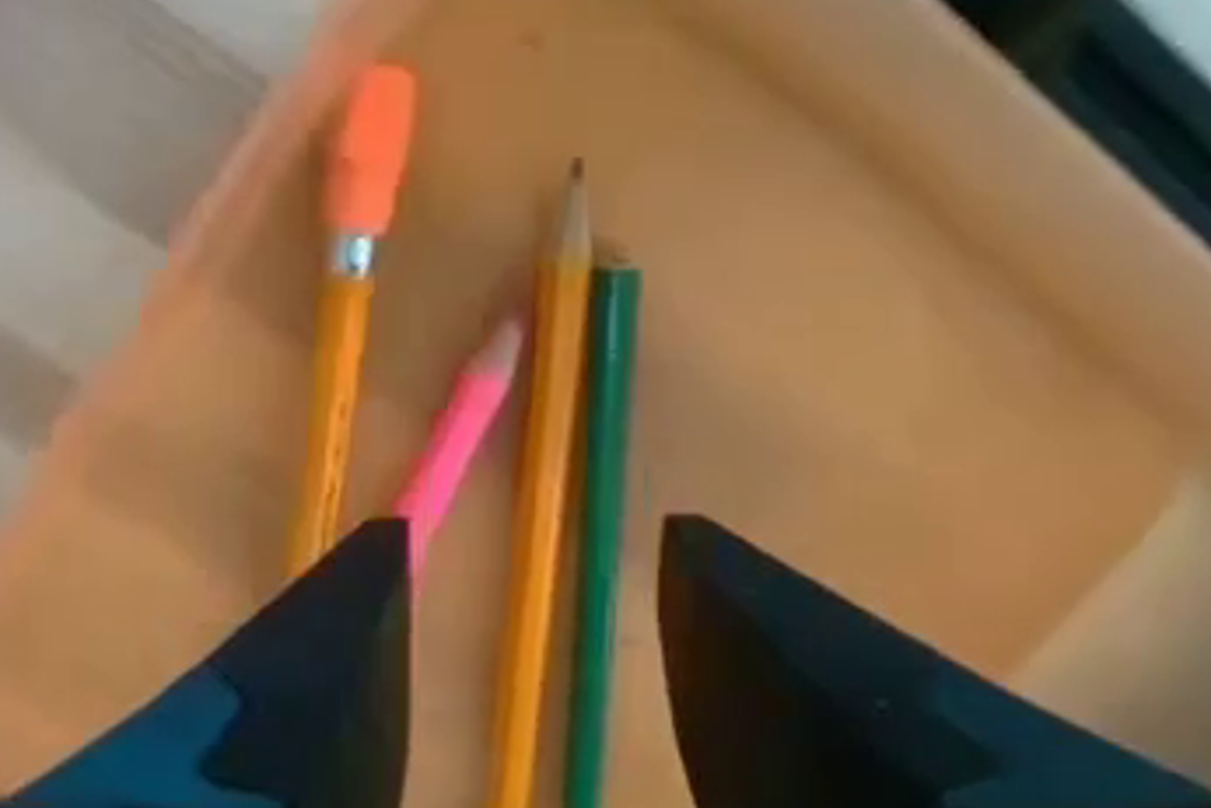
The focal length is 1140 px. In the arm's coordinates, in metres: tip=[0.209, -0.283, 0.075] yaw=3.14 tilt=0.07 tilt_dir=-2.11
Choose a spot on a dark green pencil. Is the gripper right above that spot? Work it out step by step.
Dark green pencil: at (610, 355)
Where the gripper would land: (489, 335)
Error right in the image ~ 0.020 m
Error up in the image ~ -0.003 m
Image right, in the arm's axes = (cos(yaw), sin(yaw)) = (cos(3.14), sin(3.14)) = (-1.000, 0.002)
Image up, in the arm's axes = (-sin(yaw), cos(yaw)) = (-0.002, -1.000)
Move = error right * image right + error up * image up = 0.020 * (-1.000, 0.002) + (-0.003) * (-0.002, -1.000) = (-0.020, 0.003) m
New position = tip + move = (0.209, -0.283) + (-0.020, 0.003) = (0.189, -0.280) m
Length of the move = sqrt((-0.020)**2 + 0.003**2) = 0.02022 m
Lined up (within 0.02 m)? 0.02022 >= 0.02, so no
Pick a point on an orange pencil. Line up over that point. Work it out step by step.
Orange pencil: at (565, 281)
Where the gripper would land: (489, 335)
Error right in the image ~ 0.012 m
Error up in the image ~ 0.009 m
Image right, in the arm's axes = (cos(yaw), sin(yaw)) = (cos(3.14), sin(3.14)) = (-1.000, 0.002)
Image up, in the arm's axes = (-sin(yaw), cos(yaw)) = (-0.002, -1.000)
Move = error right * image right + error up * image up = 0.012 * (-1.000, 0.002) + 0.009 * (-0.002, -1.000) = (-0.012, -0.009) m
New position = tip + move = (0.209, -0.283) + (-0.012, -0.009) = (0.197, -0.292) m
Length of the move = sqrt((-0.012)**2 + (-0.009)**2) = 0.015 m
Already lined up (within 0.02 m)? 0.015 < 0.02, so yes
